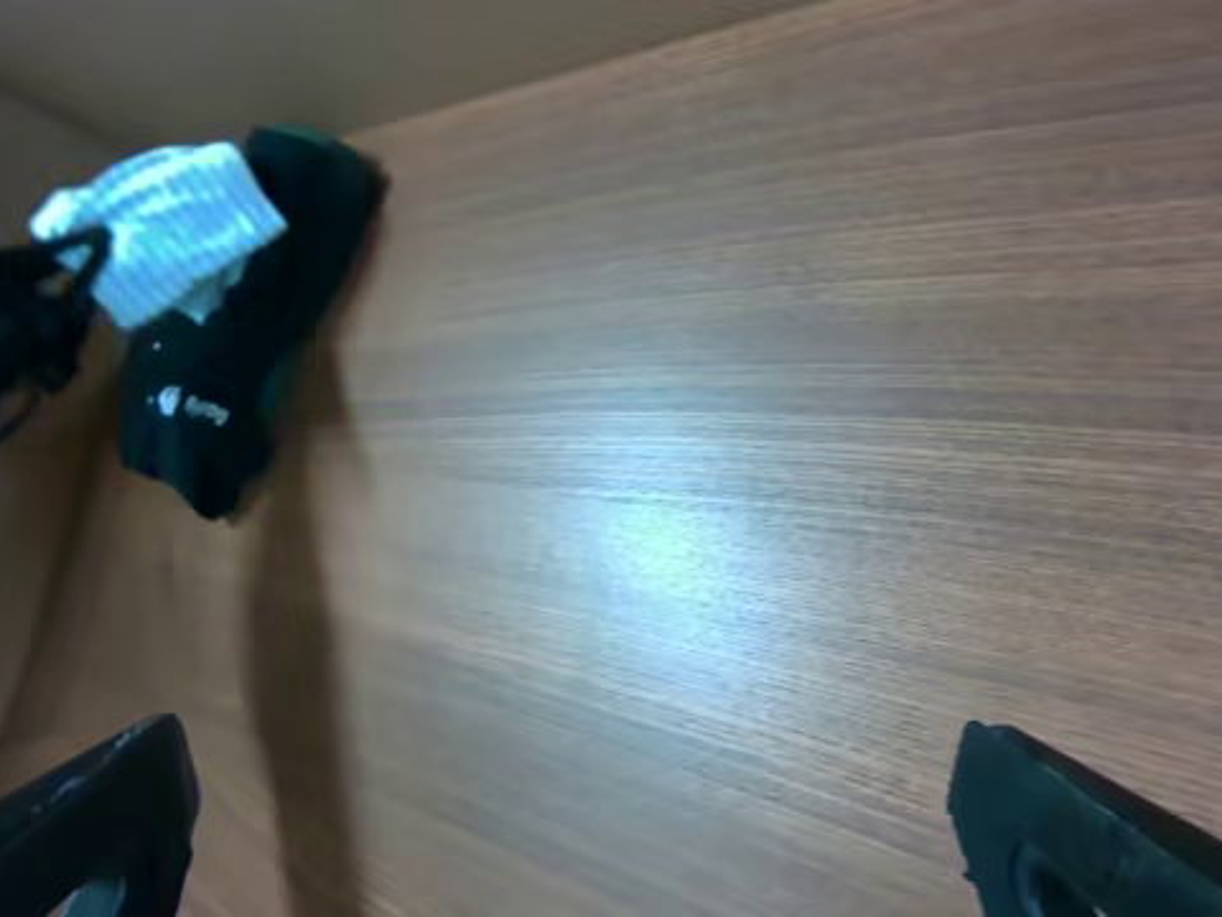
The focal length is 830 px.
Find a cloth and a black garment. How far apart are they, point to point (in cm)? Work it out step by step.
Cloth: pixel (179, 202), depth ≈ 56.0 cm
Black garment: pixel (202, 368), depth ≈ 61.6 cm
Offset across the image ≈ 10.8 cm
Depth offset = 61.6 - 56.0 = 5.6 cm
Total distance = √(offset across the image² + depth offset²) = √(10.8² + 5.6²) = 12.2 cm
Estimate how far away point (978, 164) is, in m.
0.361
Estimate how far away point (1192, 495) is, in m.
0.283
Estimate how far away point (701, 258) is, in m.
0.437
